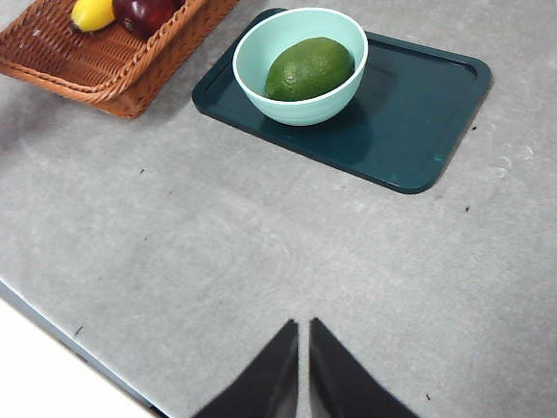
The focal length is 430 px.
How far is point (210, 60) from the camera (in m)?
0.485
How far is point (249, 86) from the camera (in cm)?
39.9
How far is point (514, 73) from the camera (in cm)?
41.3
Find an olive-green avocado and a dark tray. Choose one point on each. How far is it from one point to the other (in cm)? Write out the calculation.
Olive-green avocado: at (309, 68), depth ≈ 37.9 cm
Dark tray: at (409, 115), depth ≈ 40.2 cm
Offset in the image plane ≈ 9.9 cm
Depth offset = 40.2 − 37.9 = 2.3 cm
Distance = √(offset in the image plane² + depth offset²) = √(9.9² + 2.3²) = 10.2 cm
